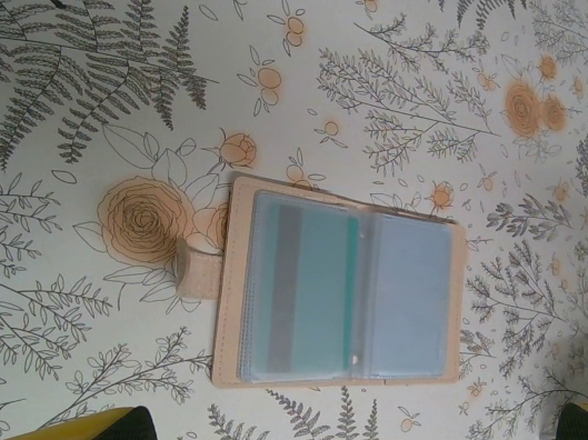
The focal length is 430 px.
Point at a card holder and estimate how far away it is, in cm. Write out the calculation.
Pixel: (341, 291)
Opposite edges: (332, 383), (354, 202)
Span in pixels = √((354 − 332)² + (383 − 202)²) = 182 px
True span ≈ 10.3 cm
Distance from the camera = focal length × true span / span in pixels = 430 × 10.3 / 182 = 24.3 cm
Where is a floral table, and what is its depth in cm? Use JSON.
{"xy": [89, 111], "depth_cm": 18.5}
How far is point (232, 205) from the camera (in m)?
0.21
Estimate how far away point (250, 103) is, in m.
0.22
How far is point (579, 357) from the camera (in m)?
0.37
